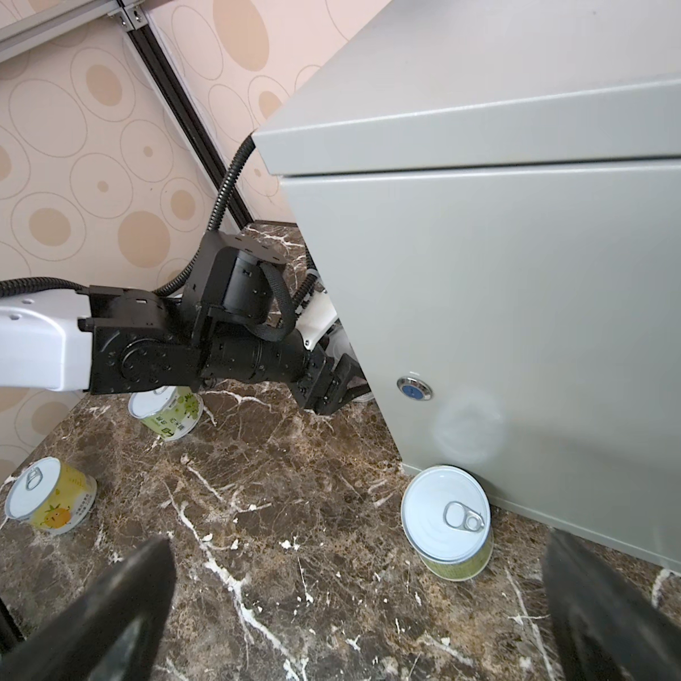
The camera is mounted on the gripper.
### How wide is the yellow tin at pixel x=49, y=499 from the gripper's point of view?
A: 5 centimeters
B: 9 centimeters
B: 9 centimeters

